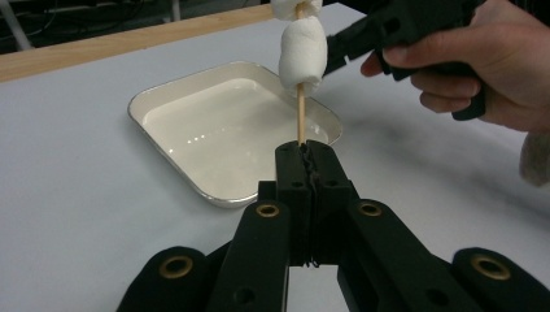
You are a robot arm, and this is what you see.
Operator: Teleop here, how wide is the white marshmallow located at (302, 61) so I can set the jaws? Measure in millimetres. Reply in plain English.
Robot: The white marshmallow located at (302, 61) is approximately 24 mm in width.
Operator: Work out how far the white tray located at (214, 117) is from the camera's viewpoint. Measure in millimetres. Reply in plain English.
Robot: The white tray located at (214, 117) lies at roughly 271 mm from the camera.
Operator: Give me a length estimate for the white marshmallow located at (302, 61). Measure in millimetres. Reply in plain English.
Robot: The longest visible dimension of the white marshmallow located at (302, 61) is 34 mm.
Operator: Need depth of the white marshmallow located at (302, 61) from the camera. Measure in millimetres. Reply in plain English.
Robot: Looking through the camera, the white marshmallow located at (302, 61) is about 142 mm away.
